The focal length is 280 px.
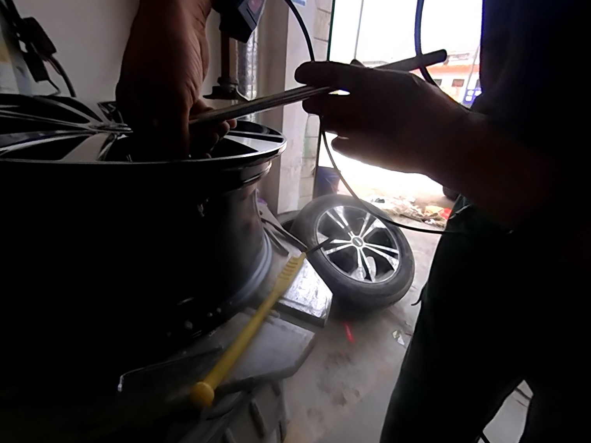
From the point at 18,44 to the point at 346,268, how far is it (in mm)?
1316

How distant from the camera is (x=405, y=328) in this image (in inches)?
46.92

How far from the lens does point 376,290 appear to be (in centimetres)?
116.7

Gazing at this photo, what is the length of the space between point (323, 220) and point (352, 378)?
668mm

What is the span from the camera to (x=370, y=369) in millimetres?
1050

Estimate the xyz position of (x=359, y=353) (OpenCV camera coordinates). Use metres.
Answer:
(0.260, 0.542, 1.130)

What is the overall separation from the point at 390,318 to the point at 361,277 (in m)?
0.272

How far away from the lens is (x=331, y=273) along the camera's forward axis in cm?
115.2

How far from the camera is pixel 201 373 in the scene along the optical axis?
0.855 ft

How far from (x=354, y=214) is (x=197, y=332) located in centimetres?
121.3

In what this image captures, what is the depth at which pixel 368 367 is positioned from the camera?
1060 millimetres

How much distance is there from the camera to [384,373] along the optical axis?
1.025 m

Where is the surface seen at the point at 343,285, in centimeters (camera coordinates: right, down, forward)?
(19.4, 25.9, 112.3)

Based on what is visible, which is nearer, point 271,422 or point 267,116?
point 271,422

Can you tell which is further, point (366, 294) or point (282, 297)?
point (366, 294)

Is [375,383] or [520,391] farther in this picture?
[375,383]

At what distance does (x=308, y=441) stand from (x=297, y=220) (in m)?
0.813

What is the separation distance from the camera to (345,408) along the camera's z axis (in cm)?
90.7

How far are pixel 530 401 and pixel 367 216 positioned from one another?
3.552 feet

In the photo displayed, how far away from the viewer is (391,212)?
248.6cm

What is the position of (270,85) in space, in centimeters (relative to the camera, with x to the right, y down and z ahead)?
(-14.2, -76.0, 153.8)

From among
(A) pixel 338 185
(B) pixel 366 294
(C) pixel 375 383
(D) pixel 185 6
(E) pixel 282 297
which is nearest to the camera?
(D) pixel 185 6

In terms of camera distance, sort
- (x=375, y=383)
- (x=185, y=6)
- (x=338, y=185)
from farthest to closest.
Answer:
(x=338, y=185) > (x=375, y=383) > (x=185, y=6)
